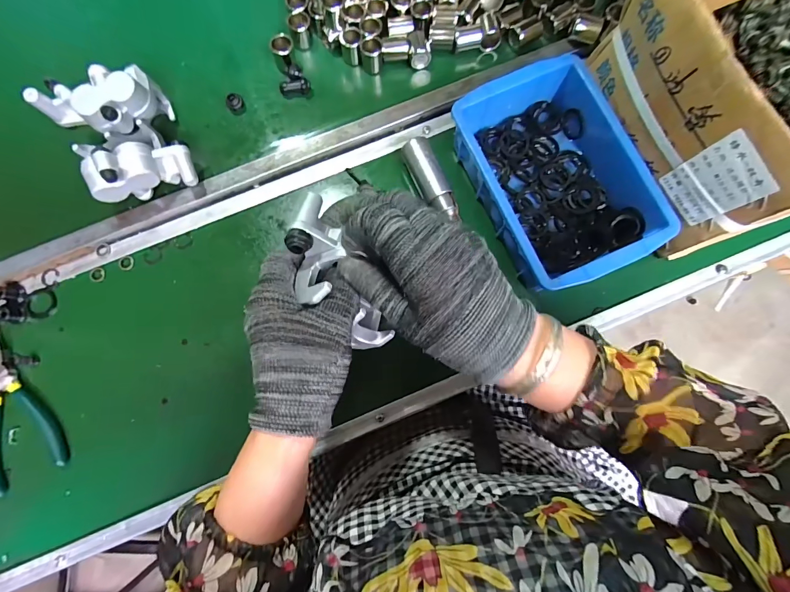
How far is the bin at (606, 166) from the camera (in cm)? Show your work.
Opposite edges: (505, 75), (611, 273)
True size ~ 22.3 cm
Size in the image = sqrt((611 - 505)**2 + (273 - 75)**2) = 225 px
Focal length ~ 370 px
Depth = focal length * true size / size in the image = 370 * 22.3 / 225 = 36.7 cm
